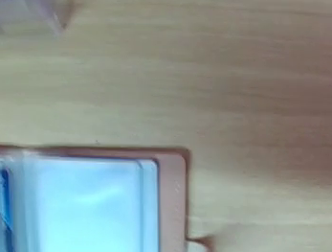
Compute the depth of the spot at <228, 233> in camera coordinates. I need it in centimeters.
Roughly 17.9 cm.
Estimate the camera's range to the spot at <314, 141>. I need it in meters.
Estimated at 0.171 m.
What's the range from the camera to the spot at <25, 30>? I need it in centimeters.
About 20.3 cm from the camera.
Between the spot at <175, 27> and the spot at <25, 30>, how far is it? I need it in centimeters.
Straight line: 8.2 cm.
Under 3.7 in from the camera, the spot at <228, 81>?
no
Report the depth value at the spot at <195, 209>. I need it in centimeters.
The spot at <195, 209> sits about 18.3 cm away.
